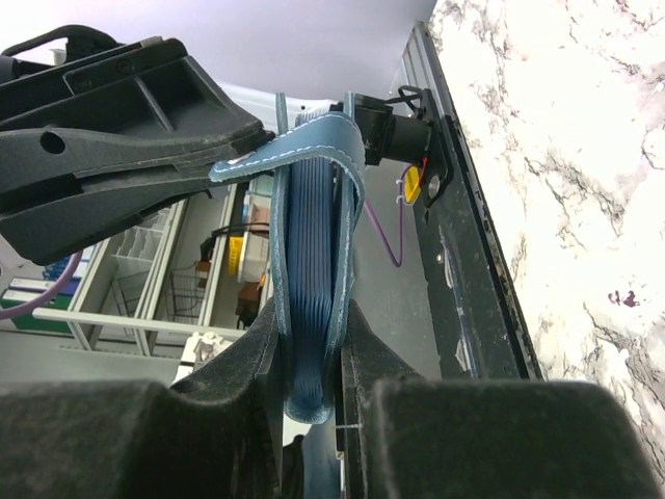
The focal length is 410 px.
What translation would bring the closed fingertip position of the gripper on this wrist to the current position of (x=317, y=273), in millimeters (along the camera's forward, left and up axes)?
(-41, -1, 14)

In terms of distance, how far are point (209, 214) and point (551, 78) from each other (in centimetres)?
260.4

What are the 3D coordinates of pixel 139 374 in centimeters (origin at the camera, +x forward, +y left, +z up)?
(233.3, 113.2, -70.5)

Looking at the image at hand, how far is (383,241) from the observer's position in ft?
2.414

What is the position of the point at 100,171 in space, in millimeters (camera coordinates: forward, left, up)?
(148, 86, 30)

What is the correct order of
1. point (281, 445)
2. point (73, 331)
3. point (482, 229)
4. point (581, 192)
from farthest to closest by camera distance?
point (73, 331)
point (482, 229)
point (581, 192)
point (281, 445)

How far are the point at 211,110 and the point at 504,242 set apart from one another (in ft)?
1.023

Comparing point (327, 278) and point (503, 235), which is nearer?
point (327, 278)

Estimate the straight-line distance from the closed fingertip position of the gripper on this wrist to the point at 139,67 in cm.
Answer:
12.6

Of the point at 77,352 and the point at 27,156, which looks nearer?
the point at 27,156

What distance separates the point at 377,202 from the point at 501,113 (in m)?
0.411

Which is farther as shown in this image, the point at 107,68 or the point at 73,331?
the point at 73,331

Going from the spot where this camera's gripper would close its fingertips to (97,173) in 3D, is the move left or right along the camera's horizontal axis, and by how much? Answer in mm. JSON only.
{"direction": "left", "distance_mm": 82}

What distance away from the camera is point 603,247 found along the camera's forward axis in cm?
27.2

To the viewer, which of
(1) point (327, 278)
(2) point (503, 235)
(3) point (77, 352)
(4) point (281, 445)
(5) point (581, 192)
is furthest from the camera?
(3) point (77, 352)

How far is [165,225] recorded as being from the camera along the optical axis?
8.220 feet

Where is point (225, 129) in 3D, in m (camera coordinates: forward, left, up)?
(0.130, 0.035, 0.039)

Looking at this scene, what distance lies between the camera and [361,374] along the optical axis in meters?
0.078

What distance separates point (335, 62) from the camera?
0.787 m

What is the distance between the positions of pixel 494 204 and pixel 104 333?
245.4cm

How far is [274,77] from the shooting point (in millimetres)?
807

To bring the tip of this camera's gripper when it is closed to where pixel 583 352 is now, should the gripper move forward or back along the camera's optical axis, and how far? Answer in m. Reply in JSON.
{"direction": "forward", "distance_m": 0.126}

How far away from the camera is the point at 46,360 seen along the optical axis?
221.8 centimetres

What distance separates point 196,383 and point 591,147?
32.0 cm

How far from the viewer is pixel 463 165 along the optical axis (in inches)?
19.08

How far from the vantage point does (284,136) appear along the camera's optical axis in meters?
0.121

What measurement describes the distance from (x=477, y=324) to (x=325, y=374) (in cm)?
33.8
